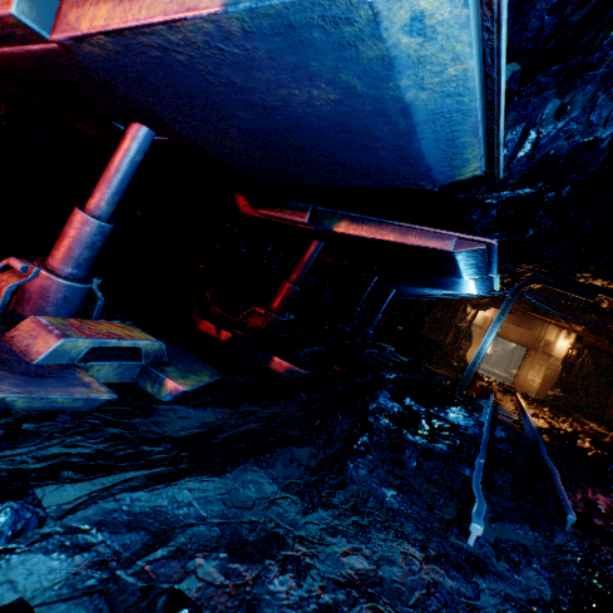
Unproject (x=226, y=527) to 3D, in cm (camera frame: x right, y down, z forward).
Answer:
(-35, 97, 183)

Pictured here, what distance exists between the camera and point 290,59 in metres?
1.60

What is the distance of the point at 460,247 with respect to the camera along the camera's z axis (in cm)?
384

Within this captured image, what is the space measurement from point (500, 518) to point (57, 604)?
311cm

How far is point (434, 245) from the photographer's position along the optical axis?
12.8 ft

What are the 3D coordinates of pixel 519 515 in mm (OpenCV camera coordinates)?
(1846, 1799, 3437)

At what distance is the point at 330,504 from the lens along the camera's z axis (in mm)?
2341

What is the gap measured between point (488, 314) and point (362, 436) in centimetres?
2016

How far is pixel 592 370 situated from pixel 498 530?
19615 mm

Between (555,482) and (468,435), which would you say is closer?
(555,482)

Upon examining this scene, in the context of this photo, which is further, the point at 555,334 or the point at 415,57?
the point at 555,334

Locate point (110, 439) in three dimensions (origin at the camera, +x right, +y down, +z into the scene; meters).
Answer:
(-0.96, 0.65, 2.06)

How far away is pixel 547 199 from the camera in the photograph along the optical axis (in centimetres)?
564

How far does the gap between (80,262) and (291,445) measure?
6.35 feet

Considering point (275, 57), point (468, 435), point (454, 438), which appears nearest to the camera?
point (275, 57)

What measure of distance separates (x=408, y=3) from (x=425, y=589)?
97.0 inches

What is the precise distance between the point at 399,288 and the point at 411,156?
7.53 meters

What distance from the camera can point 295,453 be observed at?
2.78 metres

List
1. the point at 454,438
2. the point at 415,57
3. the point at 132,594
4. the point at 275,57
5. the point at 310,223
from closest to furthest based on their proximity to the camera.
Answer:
1. the point at 132,594
2. the point at 415,57
3. the point at 275,57
4. the point at 310,223
5. the point at 454,438

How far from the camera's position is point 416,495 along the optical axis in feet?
9.64

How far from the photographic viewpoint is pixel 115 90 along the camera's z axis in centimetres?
222

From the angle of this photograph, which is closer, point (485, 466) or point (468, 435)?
point (485, 466)

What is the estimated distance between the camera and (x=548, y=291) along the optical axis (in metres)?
17.6
